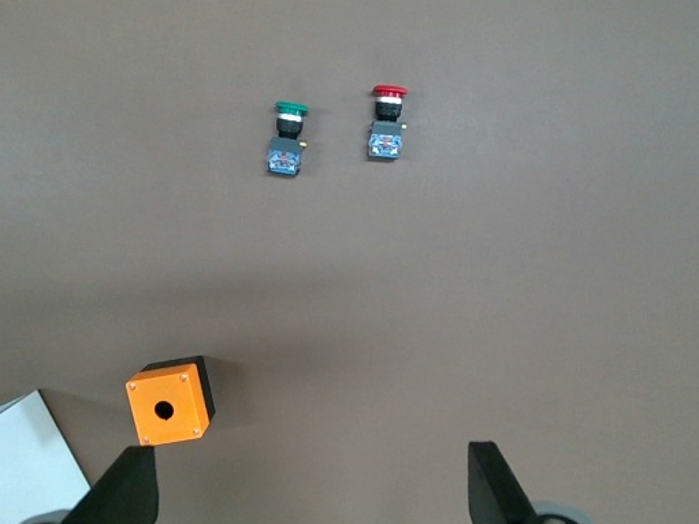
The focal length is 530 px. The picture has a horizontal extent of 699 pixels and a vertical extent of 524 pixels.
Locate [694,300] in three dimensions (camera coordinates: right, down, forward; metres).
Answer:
(0.415, 0.046, 0.632)

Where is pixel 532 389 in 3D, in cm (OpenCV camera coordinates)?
(22.5, 15.6, 64.9)

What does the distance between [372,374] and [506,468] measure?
52.2 centimetres

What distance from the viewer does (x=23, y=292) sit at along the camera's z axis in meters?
0.64

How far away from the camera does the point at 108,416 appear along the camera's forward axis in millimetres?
656

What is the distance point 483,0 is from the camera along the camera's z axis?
587mm

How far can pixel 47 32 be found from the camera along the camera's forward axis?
0.59 metres

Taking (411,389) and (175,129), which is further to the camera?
(411,389)

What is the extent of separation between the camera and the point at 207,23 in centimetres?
59.1

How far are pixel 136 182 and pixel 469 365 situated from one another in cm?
45.4

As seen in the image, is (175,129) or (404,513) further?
(404,513)

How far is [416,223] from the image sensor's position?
621 mm

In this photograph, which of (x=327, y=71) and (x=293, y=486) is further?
(x=293, y=486)

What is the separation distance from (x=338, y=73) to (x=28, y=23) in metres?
0.36

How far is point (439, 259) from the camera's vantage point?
2.057 ft

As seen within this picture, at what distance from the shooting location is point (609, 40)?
0.59 metres

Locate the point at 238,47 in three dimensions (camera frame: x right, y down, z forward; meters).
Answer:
(-0.125, -0.243, 0.595)

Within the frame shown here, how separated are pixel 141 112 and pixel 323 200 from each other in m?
0.23

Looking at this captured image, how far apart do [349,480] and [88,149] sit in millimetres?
511

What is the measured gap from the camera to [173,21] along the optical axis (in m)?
0.59

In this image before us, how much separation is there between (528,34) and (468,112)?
10.8 cm

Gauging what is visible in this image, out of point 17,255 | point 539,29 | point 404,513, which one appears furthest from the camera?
point 404,513

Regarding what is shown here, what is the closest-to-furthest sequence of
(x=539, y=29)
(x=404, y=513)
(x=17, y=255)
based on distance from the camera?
(x=539, y=29) < (x=17, y=255) < (x=404, y=513)
